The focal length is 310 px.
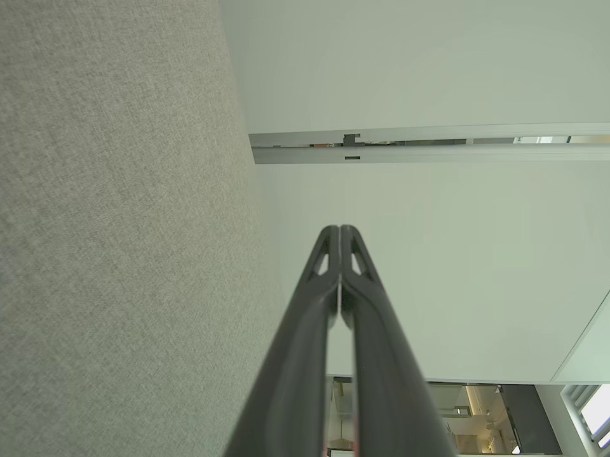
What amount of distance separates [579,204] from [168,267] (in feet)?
2.752

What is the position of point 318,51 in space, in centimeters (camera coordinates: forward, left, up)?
(57.3, -2.5, 33.8)

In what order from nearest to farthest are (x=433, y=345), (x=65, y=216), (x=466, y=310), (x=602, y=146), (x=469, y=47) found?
(x=65, y=216)
(x=469, y=47)
(x=602, y=146)
(x=466, y=310)
(x=433, y=345)

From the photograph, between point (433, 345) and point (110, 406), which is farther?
point (433, 345)

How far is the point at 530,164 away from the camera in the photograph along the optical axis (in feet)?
2.035

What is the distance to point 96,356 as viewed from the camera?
6.64 inches

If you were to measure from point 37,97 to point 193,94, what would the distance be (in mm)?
131

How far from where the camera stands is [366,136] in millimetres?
653

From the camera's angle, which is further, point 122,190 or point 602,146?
point 602,146

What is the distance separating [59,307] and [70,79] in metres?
0.109

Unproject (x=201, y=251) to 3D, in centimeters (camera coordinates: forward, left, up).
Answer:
(26.3, 8.5, -1.8)

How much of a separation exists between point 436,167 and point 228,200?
0.512 m

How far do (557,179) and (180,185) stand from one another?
2.495ft

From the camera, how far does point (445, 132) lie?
0.620 metres

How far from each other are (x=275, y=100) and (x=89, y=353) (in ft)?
1.901

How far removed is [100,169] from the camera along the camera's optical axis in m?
0.168

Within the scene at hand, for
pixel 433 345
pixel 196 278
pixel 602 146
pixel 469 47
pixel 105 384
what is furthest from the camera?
pixel 433 345

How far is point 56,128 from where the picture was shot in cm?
14.5

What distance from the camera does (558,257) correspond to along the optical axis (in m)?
0.726

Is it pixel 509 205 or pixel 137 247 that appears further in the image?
pixel 509 205

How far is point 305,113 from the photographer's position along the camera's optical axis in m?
0.643

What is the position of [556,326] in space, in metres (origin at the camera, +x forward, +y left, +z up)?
(0.851, -0.745, -0.293)

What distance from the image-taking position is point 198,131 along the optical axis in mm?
261
